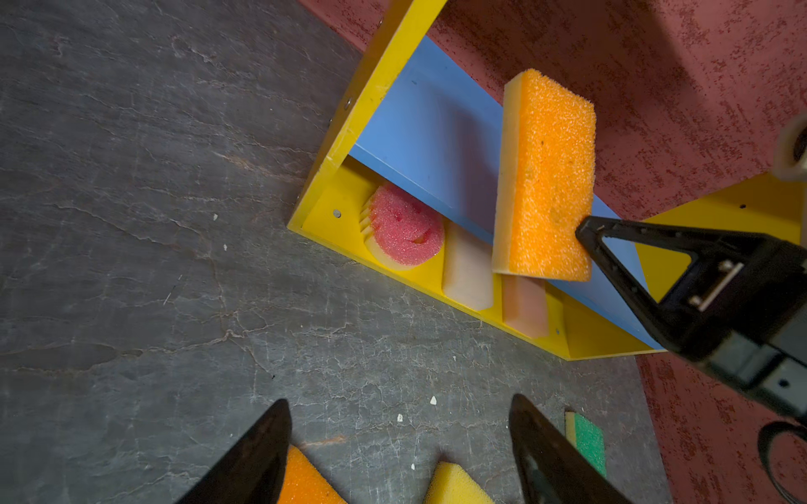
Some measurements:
**Question:** What is the length of the outer orange sponge seen at <544, 198> at its widest or tallest, whichever is longer in mm?
**Answer:** approximately 124 mm

**Question:** Please compute the straight-line distance between the outer orange sponge seen at <544, 198> and the pink smiley sponge seen at <402, 226>. In mm, please.
**Answer:** approximately 171 mm

**Question:** Quick one: depth of the green-topped sponge seen at <584, 434> in mm?
**Answer:** approximately 430 mm

**Question:** Looking at this photo, what's the depth of the pink smiley sponge seen at <402, 226> in mm?
**Answer:** approximately 324 mm

